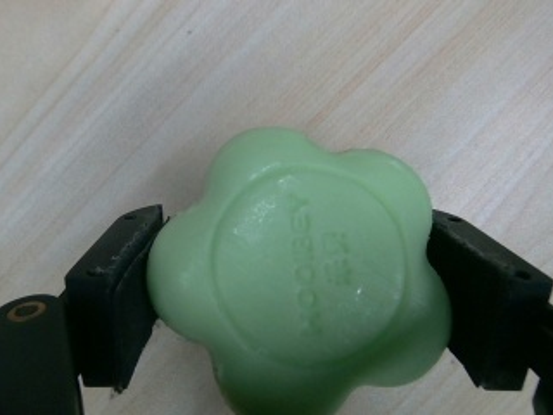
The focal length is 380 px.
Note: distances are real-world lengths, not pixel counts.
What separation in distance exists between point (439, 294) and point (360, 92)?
79 millimetres

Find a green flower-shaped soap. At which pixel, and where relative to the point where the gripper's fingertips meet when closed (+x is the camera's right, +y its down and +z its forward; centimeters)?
(303, 279), offset (0.2, 0.6, -4.1)

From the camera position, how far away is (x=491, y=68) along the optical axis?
136 mm

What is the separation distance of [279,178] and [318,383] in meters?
0.040

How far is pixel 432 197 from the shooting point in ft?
0.444

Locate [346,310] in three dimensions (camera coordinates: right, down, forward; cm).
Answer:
(1.3, 2.0, 7.3)

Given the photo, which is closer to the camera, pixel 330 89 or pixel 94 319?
pixel 94 319

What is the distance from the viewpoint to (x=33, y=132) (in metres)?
0.126

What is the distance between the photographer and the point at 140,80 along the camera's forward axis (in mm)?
128

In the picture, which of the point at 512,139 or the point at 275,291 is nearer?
the point at 275,291

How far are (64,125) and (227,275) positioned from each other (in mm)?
94

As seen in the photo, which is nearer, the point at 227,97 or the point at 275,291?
the point at 275,291

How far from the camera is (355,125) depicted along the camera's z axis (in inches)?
5.25

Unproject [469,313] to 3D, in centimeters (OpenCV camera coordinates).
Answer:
(3.9, 2.2, 7.8)

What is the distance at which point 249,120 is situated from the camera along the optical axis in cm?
13.1

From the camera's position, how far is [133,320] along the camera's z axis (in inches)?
2.91

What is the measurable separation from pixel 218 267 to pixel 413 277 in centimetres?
4.0

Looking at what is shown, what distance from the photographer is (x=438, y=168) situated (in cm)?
13.5
